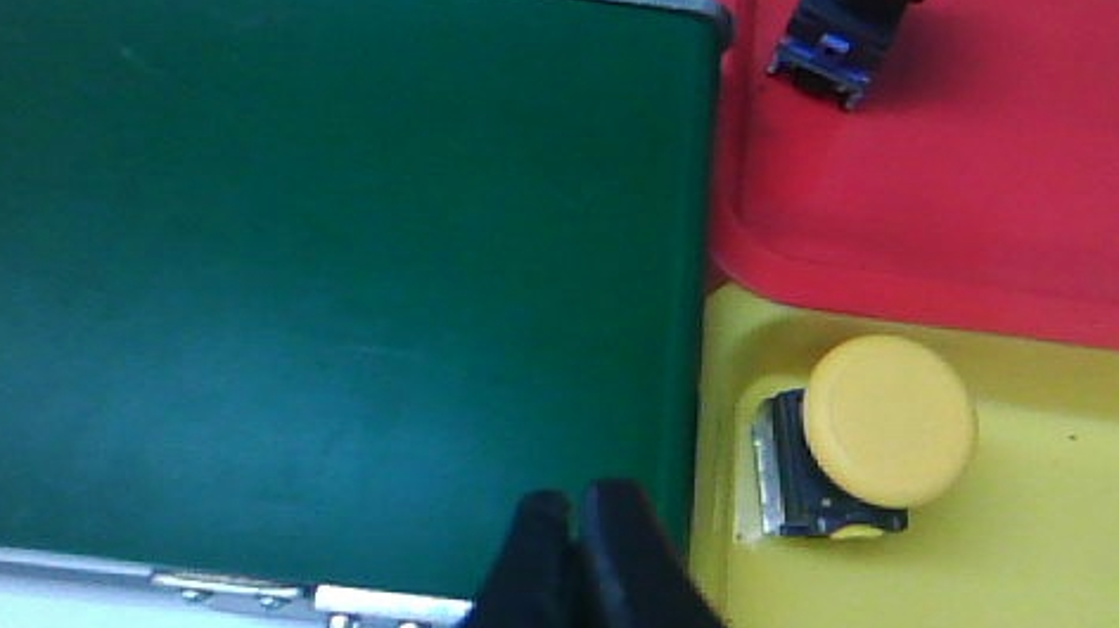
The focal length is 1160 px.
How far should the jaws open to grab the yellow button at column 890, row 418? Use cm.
Looks like 3.7 centimeters.

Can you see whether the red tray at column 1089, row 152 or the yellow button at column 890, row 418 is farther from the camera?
That's the red tray.

